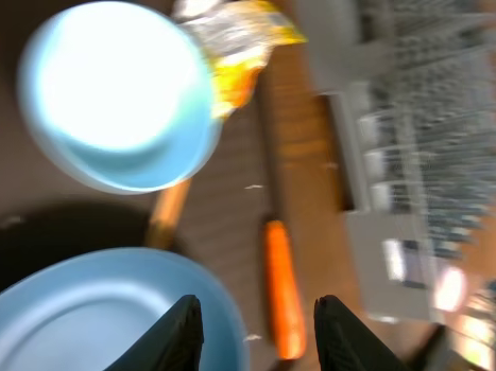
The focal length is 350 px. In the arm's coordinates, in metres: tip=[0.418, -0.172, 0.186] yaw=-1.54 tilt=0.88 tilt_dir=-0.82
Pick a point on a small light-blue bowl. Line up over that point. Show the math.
Small light-blue bowl: pixel (115, 85)
Spot straight below the gripper: (91, 260)
Error right in the picture ≈ 0.021 m
Error up in the picture ≈ 0.122 m
Picture right, in the arm's axes = (cos(yaw), sin(yaw)) = (cos(-1.54), sin(-1.54)) = (0.031, -1.000)
Picture up, in the arm's axes = (-sin(yaw), cos(yaw)) = (1.000, 0.031)
Move = error right × picture right + error up × picture up = 0.021 × (0.031, -1.000) + 0.122 × (1.000, 0.031) = (0.123, -0.017) m
New position = tip + move = (0.418, -0.172) + (0.123, -0.017) = (0.541, -0.189) m
Distance to move = √(0.123² + (-0.017)²) = 0.124 m
Lined up already (within 0.02 m)? 0.124 ≥ 0.02, so no
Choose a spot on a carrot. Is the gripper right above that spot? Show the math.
Carrot: pixel (283, 289)
Spot straight below the gripper: (91, 260)
Error right in the picture ≈ 0.186 m
Error up in the picture ≈ -0.045 m
Picture right, in the arm's axes = (cos(yaw), sin(yaw)) = (cos(-1.54), sin(-1.54)) = (0.031, -1.000)
Picture up, in the arm's axes = (-sin(yaw), cos(yaw)) = (1.000, 0.031)
Move = error right × picture right + error up × picture up = 0.186 × (0.031, -1.000) + (-0.045) × (1.000, 0.031) = (-0.039, -0.187) m
New position = tip + move = (0.418, -0.172) + (-0.039, -0.187) = (0.379, -0.359) m
Distance to move = √((-0.039)² + (-0.187)²) = 0.191 m
Lined up (within 0.02 m)? 0.191 ≥ 0.02, so no
